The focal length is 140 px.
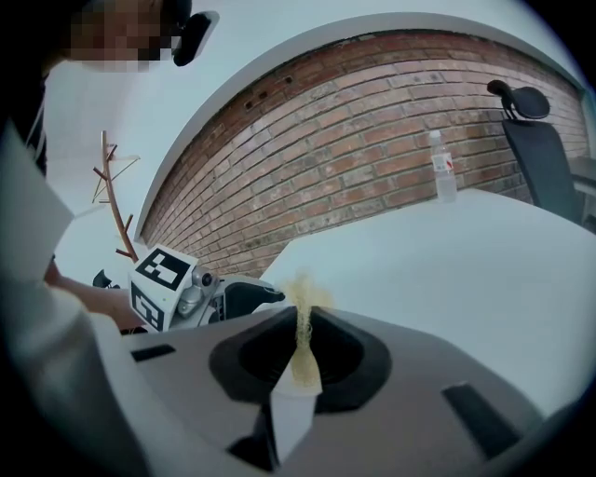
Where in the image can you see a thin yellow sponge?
(305, 349)

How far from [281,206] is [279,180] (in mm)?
107

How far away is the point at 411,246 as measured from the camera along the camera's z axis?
0.251 meters

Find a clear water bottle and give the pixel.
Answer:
(443, 166)

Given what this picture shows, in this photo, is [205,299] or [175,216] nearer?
[205,299]

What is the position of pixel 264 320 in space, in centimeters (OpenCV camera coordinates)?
(-2.4, 5.1, 7.8)

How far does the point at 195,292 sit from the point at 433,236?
16.85 inches

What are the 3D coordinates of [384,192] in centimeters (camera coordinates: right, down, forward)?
(28.7, -16.0, 44.4)

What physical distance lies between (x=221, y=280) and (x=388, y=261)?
0.970 ft

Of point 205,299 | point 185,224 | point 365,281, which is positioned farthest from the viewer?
point 185,224

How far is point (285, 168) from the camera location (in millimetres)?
508

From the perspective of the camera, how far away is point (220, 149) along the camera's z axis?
21.46 inches

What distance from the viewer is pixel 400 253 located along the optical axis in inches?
9.74

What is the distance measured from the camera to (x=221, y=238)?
0.757m

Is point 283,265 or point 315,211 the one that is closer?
point 283,265

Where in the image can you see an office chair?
(531, 120)

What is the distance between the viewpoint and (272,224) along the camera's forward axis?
62.3 cm

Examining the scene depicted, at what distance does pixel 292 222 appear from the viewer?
0.590m

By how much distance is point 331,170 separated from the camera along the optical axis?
468mm

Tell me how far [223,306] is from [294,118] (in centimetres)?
60.0
